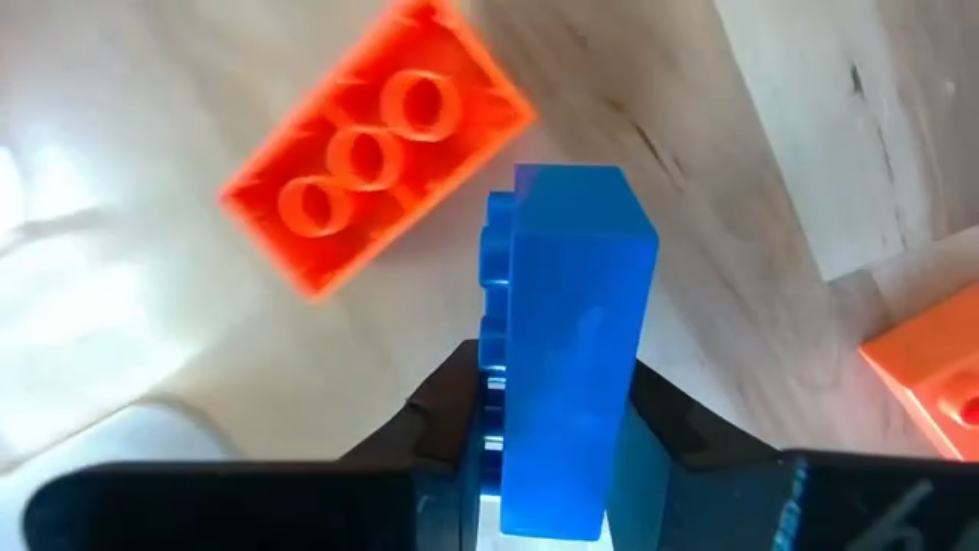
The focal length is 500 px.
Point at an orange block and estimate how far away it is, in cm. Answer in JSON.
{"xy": [416, 109], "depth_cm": 10.0}
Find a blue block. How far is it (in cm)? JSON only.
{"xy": [569, 282], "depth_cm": 6.7}
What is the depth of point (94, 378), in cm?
16.4
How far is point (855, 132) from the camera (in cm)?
10.5
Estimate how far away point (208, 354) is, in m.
0.153
